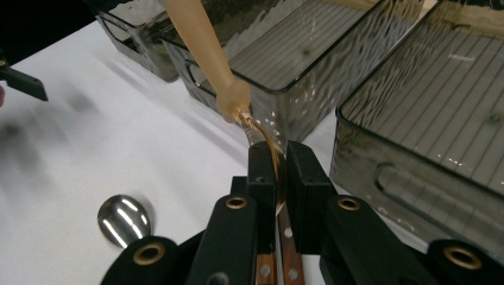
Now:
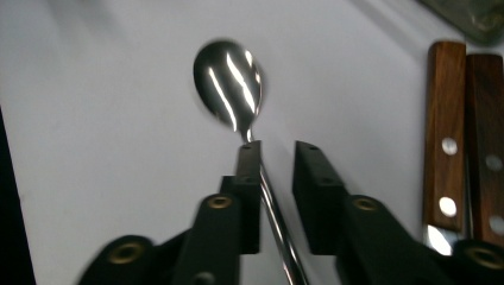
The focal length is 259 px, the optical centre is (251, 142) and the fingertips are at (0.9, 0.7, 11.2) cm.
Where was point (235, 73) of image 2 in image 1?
[125, 217]
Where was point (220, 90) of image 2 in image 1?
[114, 232]
